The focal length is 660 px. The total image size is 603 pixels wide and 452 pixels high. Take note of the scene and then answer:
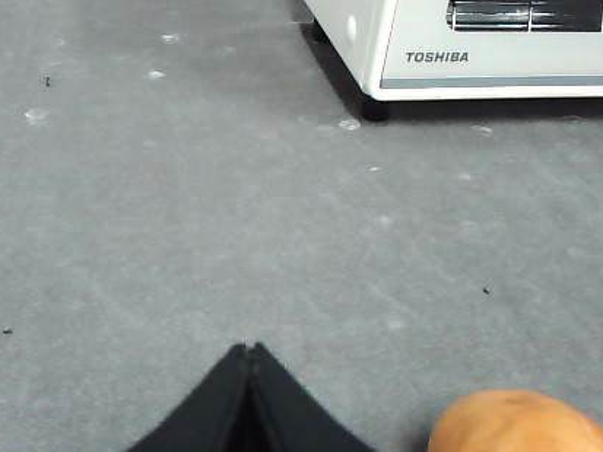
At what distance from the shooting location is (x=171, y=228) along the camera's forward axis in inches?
13.52

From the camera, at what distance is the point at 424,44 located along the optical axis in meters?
0.419

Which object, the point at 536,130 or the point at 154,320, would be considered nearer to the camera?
the point at 154,320

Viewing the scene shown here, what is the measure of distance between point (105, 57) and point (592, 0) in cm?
34.0

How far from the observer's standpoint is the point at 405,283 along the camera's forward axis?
329 mm

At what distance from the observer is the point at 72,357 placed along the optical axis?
266 millimetres

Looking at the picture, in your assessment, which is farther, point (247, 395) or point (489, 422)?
point (489, 422)

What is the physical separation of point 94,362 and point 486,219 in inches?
9.00

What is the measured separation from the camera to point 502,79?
446 millimetres

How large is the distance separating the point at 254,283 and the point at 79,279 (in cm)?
8.3

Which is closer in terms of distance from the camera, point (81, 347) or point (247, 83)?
point (81, 347)

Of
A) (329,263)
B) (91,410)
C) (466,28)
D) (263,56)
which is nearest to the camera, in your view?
(91,410)

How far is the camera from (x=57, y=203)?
0.349 m

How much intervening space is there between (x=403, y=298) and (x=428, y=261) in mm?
33

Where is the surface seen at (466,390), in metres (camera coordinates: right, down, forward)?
(0.067, 0.067, 0.278)

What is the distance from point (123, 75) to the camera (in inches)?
19.03

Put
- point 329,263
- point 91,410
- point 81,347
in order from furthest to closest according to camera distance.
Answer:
point 329,263 → point 81,347 → point 91,410

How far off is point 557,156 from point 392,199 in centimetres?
13.1

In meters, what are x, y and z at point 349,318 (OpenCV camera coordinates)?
(0.022, 0.042, 0.305)

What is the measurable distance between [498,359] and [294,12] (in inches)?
16.97

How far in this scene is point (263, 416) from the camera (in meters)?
0.100

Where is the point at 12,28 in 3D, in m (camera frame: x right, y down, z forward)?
(-0.239, -0.164, 0.535)

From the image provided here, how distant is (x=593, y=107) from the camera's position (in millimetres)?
516
